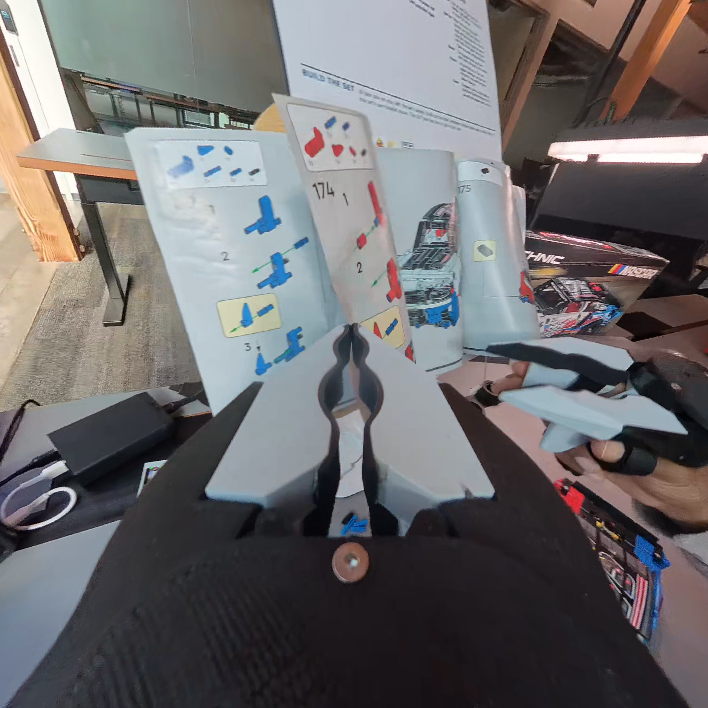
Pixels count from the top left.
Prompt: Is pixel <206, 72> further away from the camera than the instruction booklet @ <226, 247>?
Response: yes

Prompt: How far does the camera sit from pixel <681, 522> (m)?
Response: about 0.231 m

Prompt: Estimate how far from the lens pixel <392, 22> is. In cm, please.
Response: about 23.9 cm

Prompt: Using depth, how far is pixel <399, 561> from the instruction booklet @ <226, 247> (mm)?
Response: about 184 mm

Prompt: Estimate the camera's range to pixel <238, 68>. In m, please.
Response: about 2.719 m

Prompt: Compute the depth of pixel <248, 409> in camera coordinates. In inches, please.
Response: about 3.4 in

